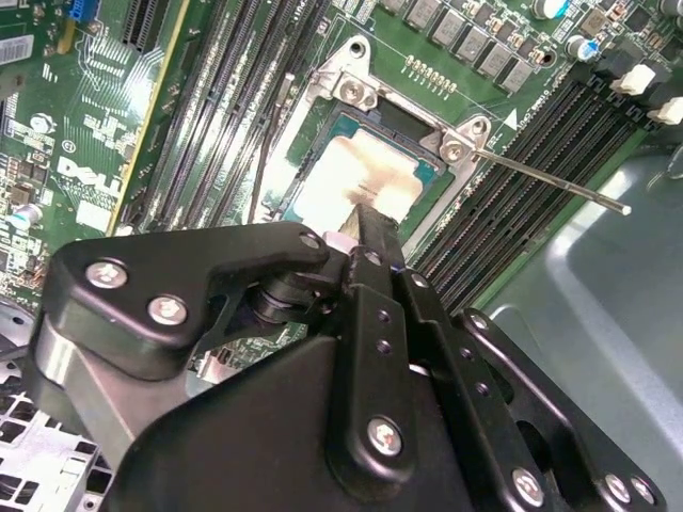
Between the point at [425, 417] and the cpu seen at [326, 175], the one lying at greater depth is the cpu seen at [326, 175].
